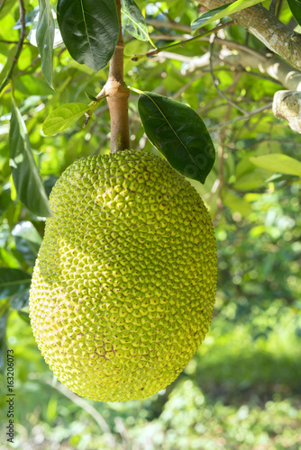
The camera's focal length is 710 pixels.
Does the yellow-green fruit located at (123, 276) stretch wider than 100 mm? (yes/no)
yes

How much jaw opening does the small branch located at (180, 42) require, in mm?
around 9 mm

From the camera, how far is the green leaf located at (25, 167), in mm?
around 1065 mm

In this picture, how far from the camera is the small branch located at (180, 42), in mm?
around 1067 mm

Depth of the yellow-green fruit located at (123, 276) from the viewer, in mm?
around 1061 mm

